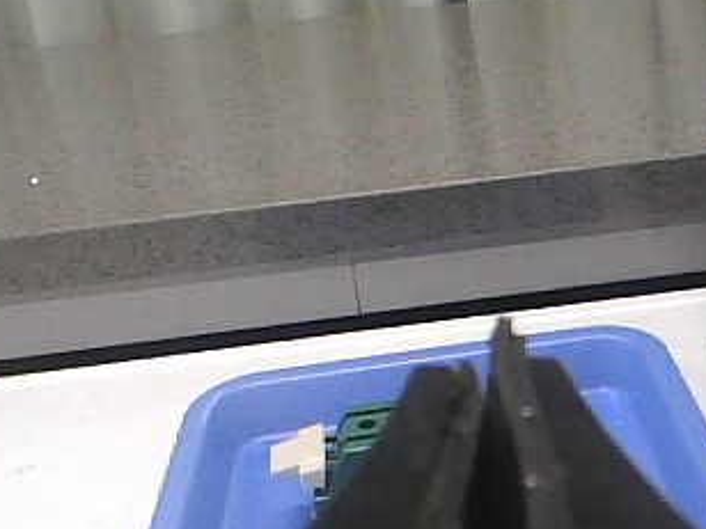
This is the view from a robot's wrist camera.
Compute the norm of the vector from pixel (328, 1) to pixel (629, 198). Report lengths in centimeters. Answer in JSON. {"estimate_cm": 57.9}
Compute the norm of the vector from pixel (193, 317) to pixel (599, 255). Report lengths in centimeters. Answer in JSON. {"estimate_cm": 26.9}
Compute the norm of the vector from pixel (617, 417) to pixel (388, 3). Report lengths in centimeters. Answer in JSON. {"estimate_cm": 72.7}
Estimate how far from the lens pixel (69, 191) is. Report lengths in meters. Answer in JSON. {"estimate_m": 0.795}
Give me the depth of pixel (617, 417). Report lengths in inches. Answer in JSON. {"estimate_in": 23.5}
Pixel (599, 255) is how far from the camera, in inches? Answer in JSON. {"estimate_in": 28.8}
